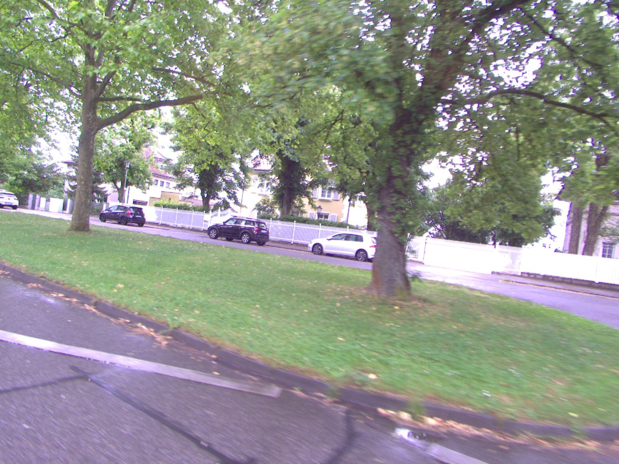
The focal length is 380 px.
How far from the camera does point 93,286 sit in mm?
7092

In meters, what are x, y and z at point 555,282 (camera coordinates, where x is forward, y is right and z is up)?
(19.54, 12.75, -2.54)

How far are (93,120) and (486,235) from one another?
30348mm

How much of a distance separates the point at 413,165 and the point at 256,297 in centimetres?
401

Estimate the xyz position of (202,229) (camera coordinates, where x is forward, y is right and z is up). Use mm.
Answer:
(32461, -9059, 238)

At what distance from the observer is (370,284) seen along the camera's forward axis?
9259 mm

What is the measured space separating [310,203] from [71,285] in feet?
85.1

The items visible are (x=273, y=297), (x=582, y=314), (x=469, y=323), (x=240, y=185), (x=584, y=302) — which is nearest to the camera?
(x=469, y=323)

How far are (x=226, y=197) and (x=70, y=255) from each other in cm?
2659

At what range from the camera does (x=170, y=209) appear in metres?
34.6

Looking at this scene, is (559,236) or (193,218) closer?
(559,236)

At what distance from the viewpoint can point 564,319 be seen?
26.7 feet

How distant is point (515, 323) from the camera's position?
7206mm

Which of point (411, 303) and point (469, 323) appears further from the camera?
point (411, 303)

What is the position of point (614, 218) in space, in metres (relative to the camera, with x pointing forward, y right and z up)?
(24.62, 19.89, 0.85)

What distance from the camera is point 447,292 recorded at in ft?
33.4

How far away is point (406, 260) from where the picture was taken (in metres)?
7.82

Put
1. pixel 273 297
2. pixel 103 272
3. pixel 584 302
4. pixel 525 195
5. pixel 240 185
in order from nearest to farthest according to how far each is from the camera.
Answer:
pixel 273 297
pixel 103 272
pixel 525 195
pixel 584 302
pixel 240 185

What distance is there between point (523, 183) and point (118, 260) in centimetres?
1068

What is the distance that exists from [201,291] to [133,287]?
128 centimetres

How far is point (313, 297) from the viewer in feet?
24.6

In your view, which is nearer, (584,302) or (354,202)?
(584,302)

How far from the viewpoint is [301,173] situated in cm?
3194
